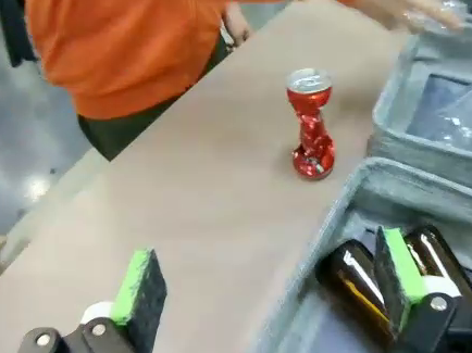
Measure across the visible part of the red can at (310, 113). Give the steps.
Real size: about 13.2 cm
Endpoints: (308, 68), (313, 179)
Size in pixels = sqrt((313 - 308)^2 + (179 - 68)^2) = 111 px
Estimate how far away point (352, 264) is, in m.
0.329
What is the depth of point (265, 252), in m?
0.413
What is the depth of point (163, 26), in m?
0.581
